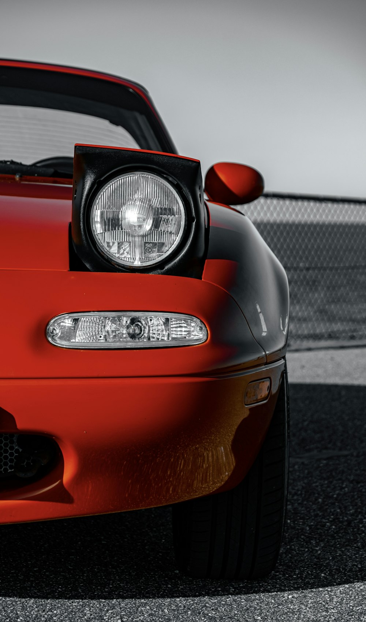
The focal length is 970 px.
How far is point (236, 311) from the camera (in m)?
1.739
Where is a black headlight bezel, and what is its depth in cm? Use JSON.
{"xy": [147, 162], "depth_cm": 174.4}
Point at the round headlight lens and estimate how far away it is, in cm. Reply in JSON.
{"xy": [137, 219], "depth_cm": 173.1}
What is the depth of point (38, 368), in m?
1.630
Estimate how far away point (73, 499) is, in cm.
170.5
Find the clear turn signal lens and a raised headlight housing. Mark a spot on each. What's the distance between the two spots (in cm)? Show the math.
Clear turn signal lens: pixel (125, 330), depth ~ 166.9 cm
Raised headlight housing: pixel (137, 212), depth ~ 173.1 cm
Gap across the image ~ 20.9 cm
Depth gap = 173.1 - 166.9 = 6.2 cm
Total distance = sqrt(gap across the image**2 + depth gap**2) = sqrt(20.9**2 + 6.2**2) = 21.8 cm
